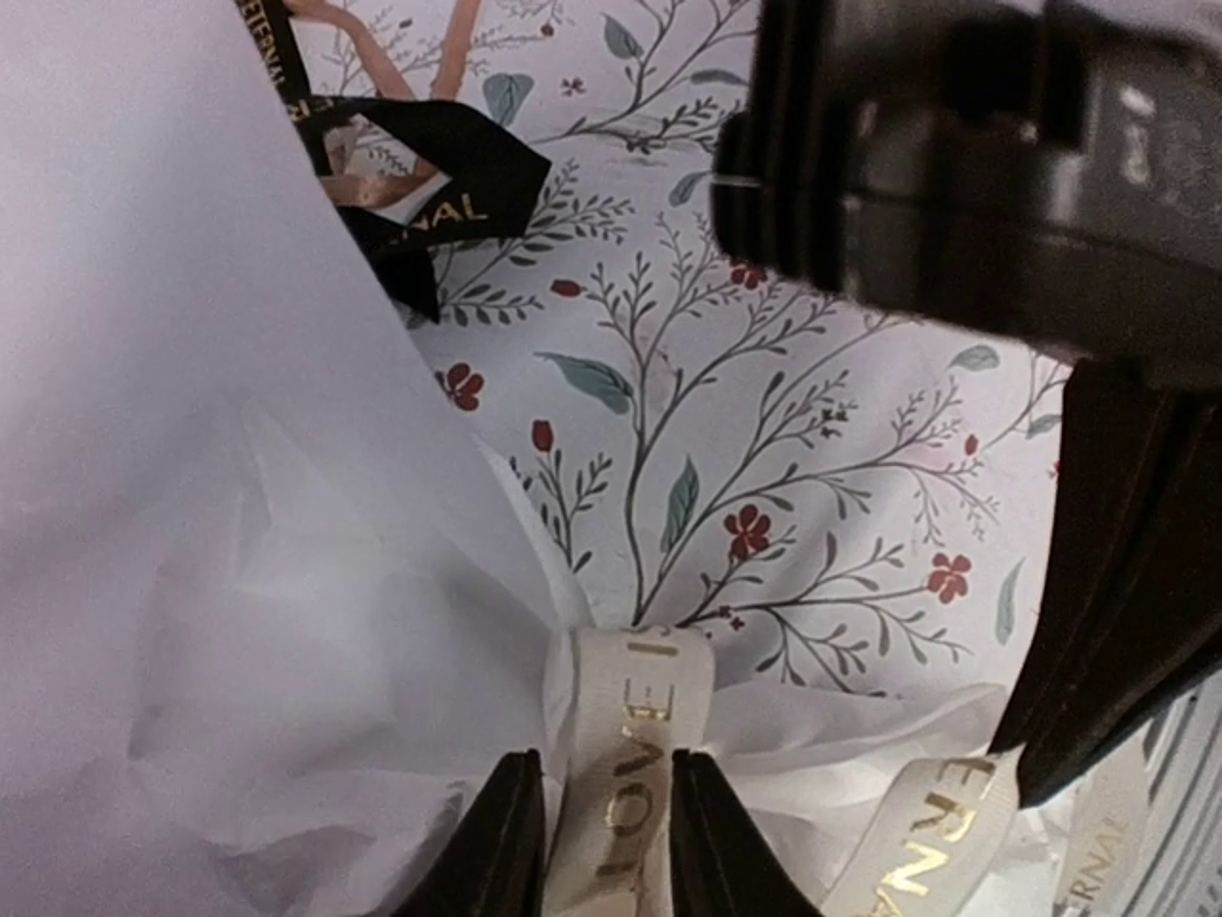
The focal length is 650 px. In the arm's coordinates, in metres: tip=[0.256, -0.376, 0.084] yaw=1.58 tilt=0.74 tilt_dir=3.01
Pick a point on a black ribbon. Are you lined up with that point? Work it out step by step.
Black ribbon: pixel (442, 193)
Spot straight below the gripper: (605, 776)
Error right in the picture ≈ -0.046 m
Error up in the picture ≈ 0.161 m
Picture right, in the arm's axes = (cos(yaw), sin(yaw)) = (cos(1.58), sin(1.58)) = (-0.009, 1.000)
Picture up, in the arm's axes = (-sin(yaw), cos(yaw)) = (-1.000, -0.009)
Move = error right * picture right + error up * picture up = -0.046 * (-0.009, 1.000) + 0.161 * (-1.000, -0.009) = (-0.161, -0.047) m
Goal = tip + move = (0.256, -0.376) + (-0.161, -0.047) = (0.095, -0.423) m
Distance to move = sqrt((-0.161)^2 + (-0.047)^2) = 0.168 m
Lined up (within 0.02 m)? 0.168 >= 0.02, so no
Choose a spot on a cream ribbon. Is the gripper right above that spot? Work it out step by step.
Cream ribbon: pixel (625, 707)
Spot straight below the gripper: (605, 776)
Error right in the picture ≈ 0.003 m
Error up in the picture ≈ 0.012 m
Picture right, in the arm's axes = (cos(yaw), sin(yaw)) = (cos(1.58), sin(1.58)) = (-0.009, 1.000)
Picture up, in the arm's axes = (-sin(yaw), cos(yaw)) = (-1.000, -0.009)
Move = error right * picture right + error up * picture up = 0.003 * (-0.009, 1.000) + 0.012 * (-1.000, -0.009) = (-0.012, 0.003) m
Goal = tip + move = (0.256, -0.376) + (-0.012, 0.003) = (0.244, -0.373) m
Distance to move = sqrt((-0.012)^2 + 0.003^2) = 0.012 m
Lined up (within 0.02 m)? 0.012 < 0.02, so yes
